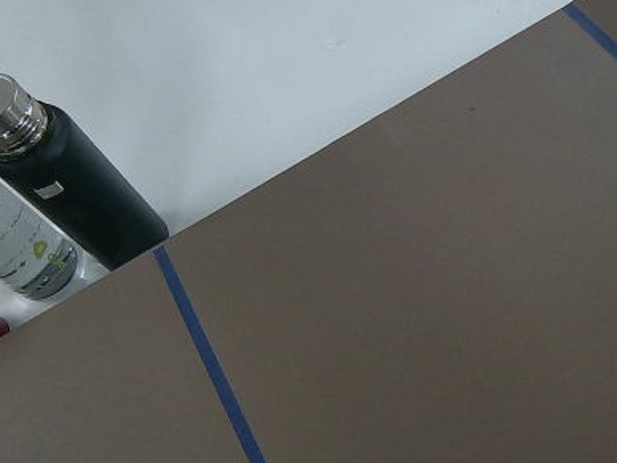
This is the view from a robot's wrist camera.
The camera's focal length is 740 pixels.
(1) How far away does the point at column 275, row 269 sit from the point where this was shot, in mm? No need to be exact. Answer in JSON.
Solution: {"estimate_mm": 578}
(2) Less than 260 mm from the camera: is that where the point at column 144, row 264 is? Answer in JSON.
Solution: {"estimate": false}
(3) hey which is further back, the point at column 372, row 128 or the point at column 391, row 369
Answer in JSON.
Solution: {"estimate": "point at column 372, row 128"}
(4) Looking at this photo, is the point at column 581, row 71 or the point at column 589, row 388 farther from where the picture was taken? Answer in JSON.
Solution: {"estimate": "point at column 581, row 71"}
(5) I need the actual distance from the point at column 581, row 71 to the point at column 391, row 369, not the on-screen one. Use mm. No need to be exact. Answer in JSON.
Solution: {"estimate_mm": 290}
(6) How far into the scene is the point at column 15, row 249, counting from the camera, in mm? No need to be exact. Answer in JSON.
Solution: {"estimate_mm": 682}
(7) Please estimate how far the point at column 144, row 264 lies from the point at column 275, row 269. Use mm. No need to be exact. Answer in JSON.
Solution: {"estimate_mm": 112}
